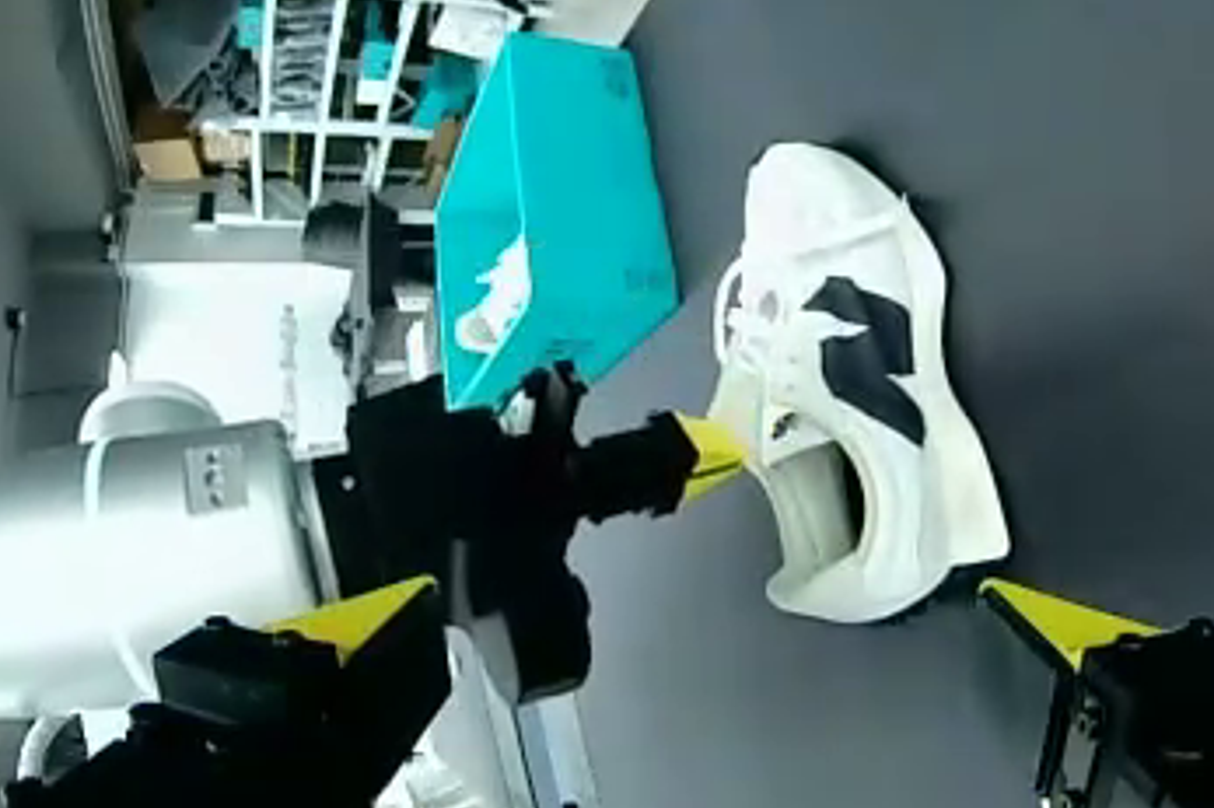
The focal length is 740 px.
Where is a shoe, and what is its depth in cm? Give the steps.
Position in the image: (834, 295)
Edge pixels: (713, 411), (941, 355)
Size in pixels = √((941 − 713)² + (411 − 355)²) = 235 px
Physical size ≈ 12.7 cm
Distance = focal length × physical size / size in pixels = 740 × 12.7 / 235 = 40.0 cm
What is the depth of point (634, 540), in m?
0.735
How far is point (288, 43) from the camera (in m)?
3.055
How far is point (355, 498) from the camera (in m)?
0.232
